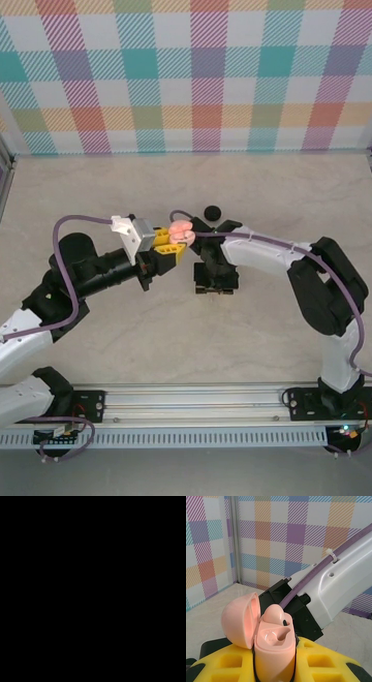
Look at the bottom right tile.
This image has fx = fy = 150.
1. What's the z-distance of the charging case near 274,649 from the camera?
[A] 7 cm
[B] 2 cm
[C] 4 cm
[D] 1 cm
[A]
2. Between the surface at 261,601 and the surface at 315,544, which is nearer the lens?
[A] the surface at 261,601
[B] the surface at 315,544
[A]
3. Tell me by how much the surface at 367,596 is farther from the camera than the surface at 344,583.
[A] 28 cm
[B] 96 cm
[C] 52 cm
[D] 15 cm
[C]
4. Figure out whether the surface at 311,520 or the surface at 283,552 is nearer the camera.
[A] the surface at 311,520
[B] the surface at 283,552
[A]
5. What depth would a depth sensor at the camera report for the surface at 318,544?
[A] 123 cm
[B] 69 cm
[B]
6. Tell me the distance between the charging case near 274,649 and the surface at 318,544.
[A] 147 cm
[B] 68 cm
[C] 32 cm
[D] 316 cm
[B]
